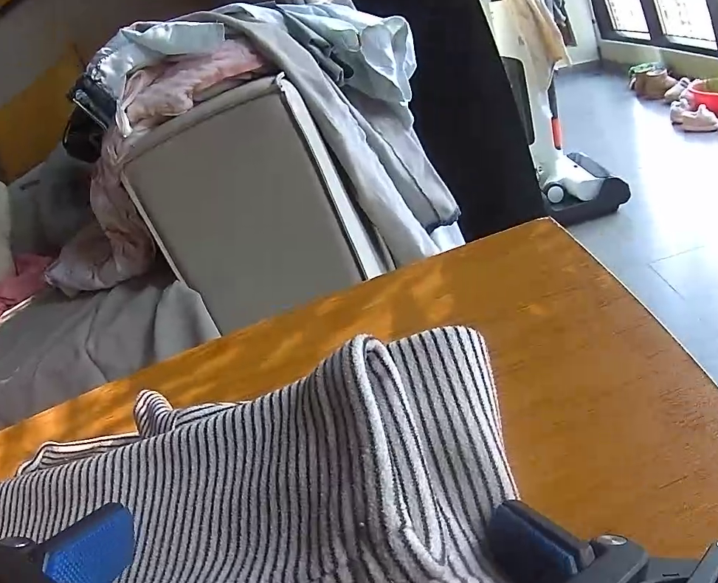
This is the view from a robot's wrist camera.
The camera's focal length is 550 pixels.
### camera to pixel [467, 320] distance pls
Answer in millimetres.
264 mm

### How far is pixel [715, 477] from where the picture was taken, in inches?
5.5 in

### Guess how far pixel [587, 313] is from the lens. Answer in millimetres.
235 mm

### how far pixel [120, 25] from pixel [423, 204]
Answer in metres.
1.024 m

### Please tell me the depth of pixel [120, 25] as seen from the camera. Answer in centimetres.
132.2 cm

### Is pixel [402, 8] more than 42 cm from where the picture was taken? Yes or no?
yes

